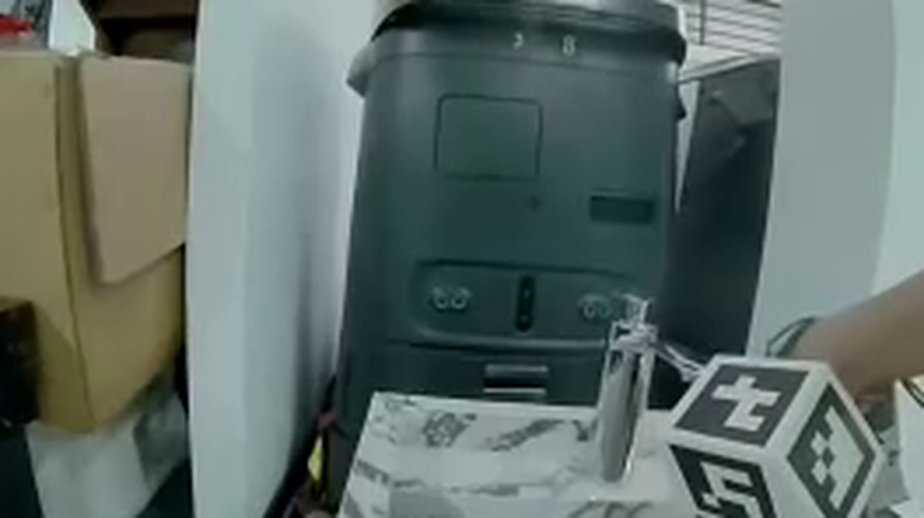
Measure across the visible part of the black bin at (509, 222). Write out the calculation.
Real size ≈ 54.8 cm
Edge pixels: (351, 223), (671, 261)
Apparent size = sqrt((671 - 351)^2 + (261 - 223)^2) = 322 px
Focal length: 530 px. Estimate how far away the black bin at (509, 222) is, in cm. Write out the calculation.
Distance = focal length * real size / apparent size = 530 * 54.8 / 322 = 90.2 cm
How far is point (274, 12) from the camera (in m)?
0.771
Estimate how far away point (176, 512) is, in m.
1.020
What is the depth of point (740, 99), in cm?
98.4
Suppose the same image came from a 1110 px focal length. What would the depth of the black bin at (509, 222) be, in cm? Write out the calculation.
Distance = focal length * real size / apparent size = 1110 * 54.8 / 322 = 188.9 cm
